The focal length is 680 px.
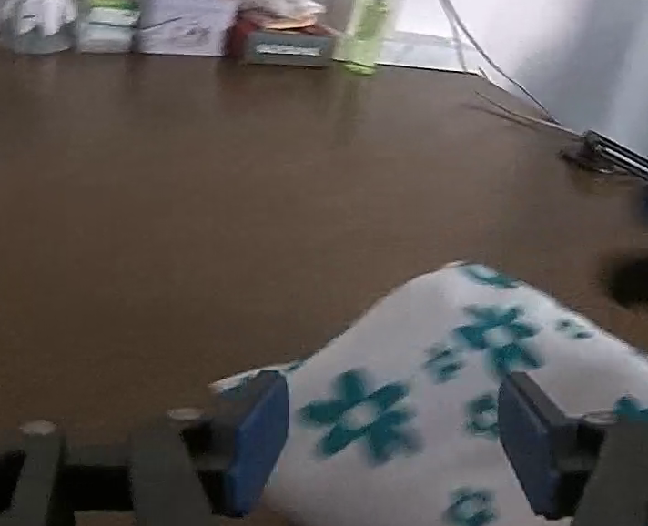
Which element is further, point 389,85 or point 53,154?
point 389,85

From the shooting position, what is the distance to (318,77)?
27.73 inches

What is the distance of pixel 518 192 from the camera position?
21.56 inches

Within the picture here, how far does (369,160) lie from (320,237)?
14.2cm

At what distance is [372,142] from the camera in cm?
57.9

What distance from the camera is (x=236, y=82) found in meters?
0.64

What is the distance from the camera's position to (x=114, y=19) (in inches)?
25.49

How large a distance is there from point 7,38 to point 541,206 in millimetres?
552

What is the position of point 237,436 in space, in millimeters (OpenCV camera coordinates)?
(-14, 28, 104)

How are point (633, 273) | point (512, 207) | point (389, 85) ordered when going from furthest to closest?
point (389, 85), point (512, 207), point (633, 273)

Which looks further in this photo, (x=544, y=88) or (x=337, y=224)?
(x=544, y=88)

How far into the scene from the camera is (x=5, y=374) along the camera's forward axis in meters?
0.27

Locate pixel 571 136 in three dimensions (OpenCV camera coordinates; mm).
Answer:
(282, -145, 727)

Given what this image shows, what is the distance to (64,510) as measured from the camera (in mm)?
84

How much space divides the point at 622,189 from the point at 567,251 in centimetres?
18.7

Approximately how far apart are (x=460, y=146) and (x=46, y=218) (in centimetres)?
38.5

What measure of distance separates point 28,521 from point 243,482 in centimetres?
3.8

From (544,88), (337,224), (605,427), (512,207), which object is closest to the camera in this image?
(605,427)

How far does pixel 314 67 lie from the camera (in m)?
0.73

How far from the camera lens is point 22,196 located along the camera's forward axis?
0.39 metres

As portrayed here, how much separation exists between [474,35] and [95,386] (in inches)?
31.83

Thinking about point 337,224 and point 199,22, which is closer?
point 337,224

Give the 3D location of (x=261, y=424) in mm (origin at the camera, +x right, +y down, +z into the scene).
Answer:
(-11, 28, 115)
